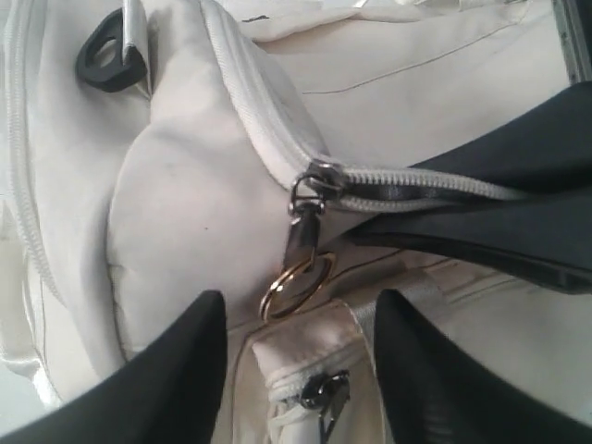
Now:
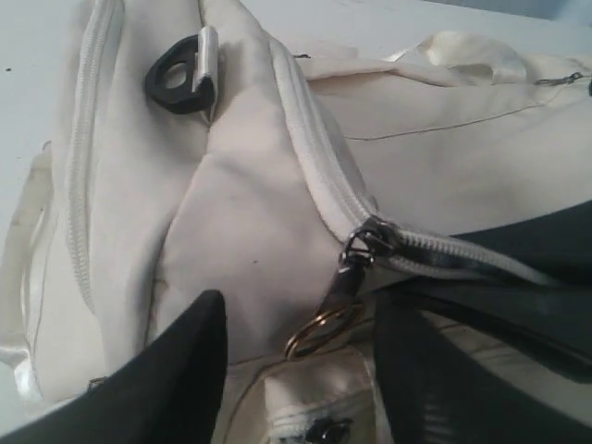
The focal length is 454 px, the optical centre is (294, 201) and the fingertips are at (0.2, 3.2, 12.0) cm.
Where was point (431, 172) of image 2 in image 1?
[410, 112]
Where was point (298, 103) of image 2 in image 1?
[232, 56]
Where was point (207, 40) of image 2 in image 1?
[129, 8]
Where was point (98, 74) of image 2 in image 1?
[24, 65]
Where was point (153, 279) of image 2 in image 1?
[106, 265]
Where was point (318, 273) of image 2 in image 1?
[274, 229]
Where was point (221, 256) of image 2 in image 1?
[170, 229]
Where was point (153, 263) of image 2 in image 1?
[101, 248]
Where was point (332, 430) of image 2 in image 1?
[328, 384]
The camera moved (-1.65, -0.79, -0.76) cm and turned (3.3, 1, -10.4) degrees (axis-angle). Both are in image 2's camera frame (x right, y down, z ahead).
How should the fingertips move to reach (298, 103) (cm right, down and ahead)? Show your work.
In image 1: (232, 56)
Lens distortion: small
Without the rotation = (232, 56) rotated by (-3.3, -1, 10.4) degrees = (250, 75)
Shift in x = 250 - 298 = -48 px
Pixels from centre = 250 - 294 = -44 px
Depth = (focal length × move right - pixels from centre × move ahead) / shift = (454 × (-1.65) - (-44) × (-0.76)) / (-48) = (-749.1 - 33.44) / (-48) = -782.54 / (-48) = 16.3 cm
Right of the camera = (x - centre x) × depth / focal length = (298 - 294) × 16.3 / 454 = 0.1 cm
Down from the camera = (y - centre y) × depth / focal length = (103 - 201) × 16.3 / 454 = -3.5 cm
Offset = (right, down, depth) - fingertips = (0.1, -3.5, 16.3) - (0.2, 3.2, 12.0) = (-0.1, -6.7, 4.3) cm
Between the fingers? no
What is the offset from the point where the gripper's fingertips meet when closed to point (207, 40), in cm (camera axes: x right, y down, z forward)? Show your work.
In image 1: (129, 8)
Lens distortion: small
Without the rotation = (129, 8) rotated by (-3.3, -1, 10.4) degrees = (159, 10)
Shift in x = 159 - 207 = -48 px
Pixels from centre = 159 - 294 = -135 px
Depth = (focal length × move right - pixels from centre × move ahead) / shift = (454 × (-1.65) - (-135) × (-0.76)) / (-48) = (-749.1 - 102.6) / (-48) = -851.7 / (-48) = 17.7 cm
Right of the camera = (x - centre x) × depth / focal length = (207 - 294) × 17.7 / 454 = -3.4 cm
Down from the camera = (y - centre y) × depth / focal length = (40 - 201) × 17.7 / 454 = -6.3 cm
Offset = (right, down, depth) - fingertips = (-3.4, -6.3, 17.7) - (0.2, 3.2, 12.0) = (-3.6, -9.5, 5.7) cm
Between the fingers? no
